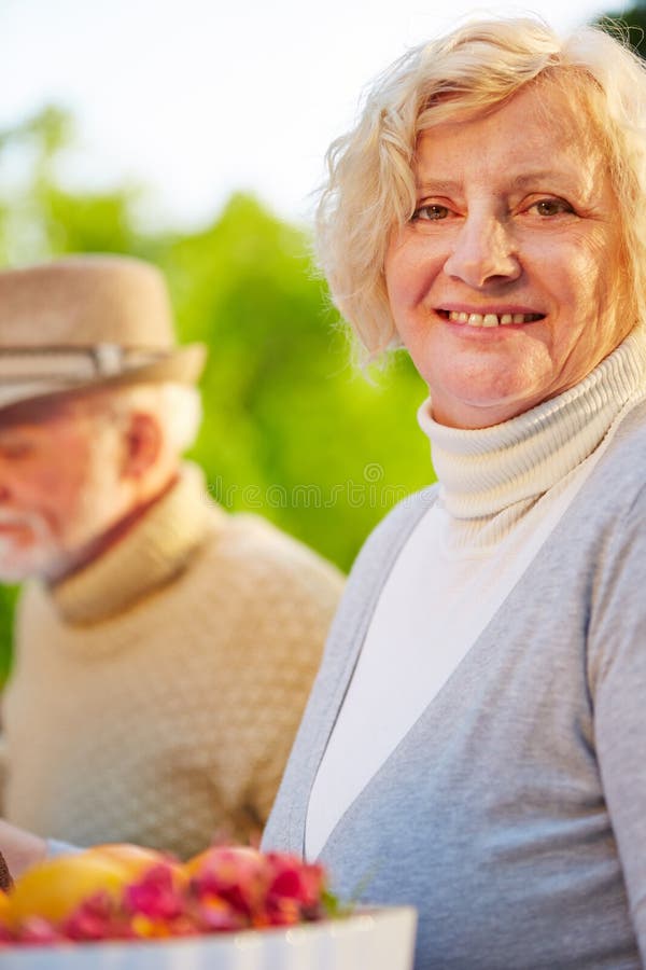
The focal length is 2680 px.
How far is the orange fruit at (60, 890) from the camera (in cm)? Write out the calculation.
Opposite edges: (5, 916), (121, 863)
Actual size ≈ 4.9 cm
Size in the image = √((121 - 5)² + (916 - 863)²) = 128 px
Depth = focal length · actual size / size in the image = 2680 · 4.9 / 128 = 102.6 cm
